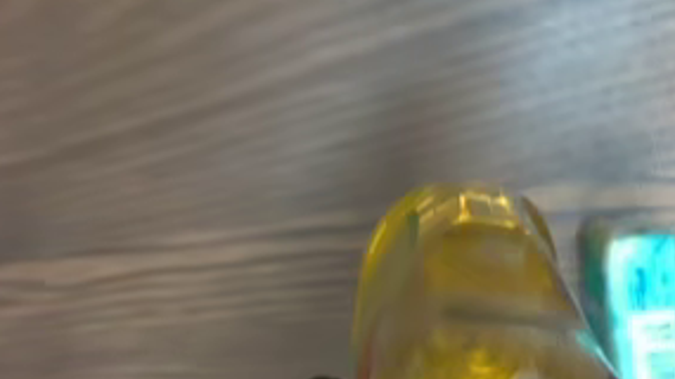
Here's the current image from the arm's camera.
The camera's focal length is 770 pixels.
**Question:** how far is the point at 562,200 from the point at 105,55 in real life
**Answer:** 7.8 in

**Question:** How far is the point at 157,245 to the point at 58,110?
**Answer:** 2.7 in

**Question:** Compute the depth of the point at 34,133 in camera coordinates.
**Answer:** 13.7 in

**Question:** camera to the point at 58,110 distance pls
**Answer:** 13.6 in

